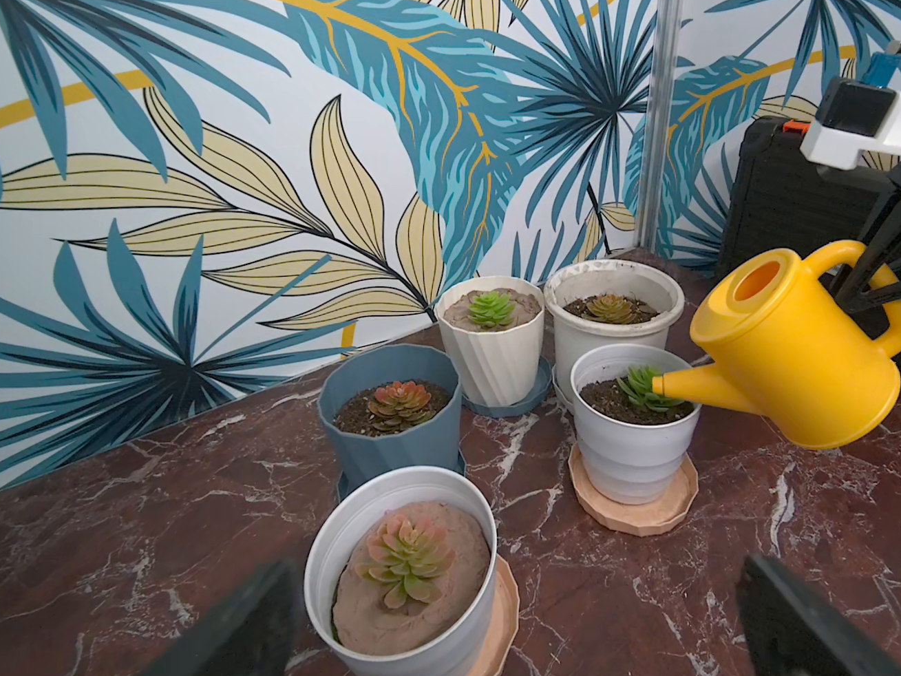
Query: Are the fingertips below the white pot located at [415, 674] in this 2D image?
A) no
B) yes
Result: A
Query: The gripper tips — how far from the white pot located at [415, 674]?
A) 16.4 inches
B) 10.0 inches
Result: B
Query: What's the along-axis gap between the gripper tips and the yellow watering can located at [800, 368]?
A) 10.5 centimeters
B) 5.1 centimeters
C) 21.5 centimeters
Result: C
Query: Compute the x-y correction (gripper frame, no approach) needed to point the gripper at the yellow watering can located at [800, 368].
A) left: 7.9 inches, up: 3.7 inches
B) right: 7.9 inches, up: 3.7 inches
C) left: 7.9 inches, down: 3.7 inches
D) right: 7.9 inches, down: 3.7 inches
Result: D
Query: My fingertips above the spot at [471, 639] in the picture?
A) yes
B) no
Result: A
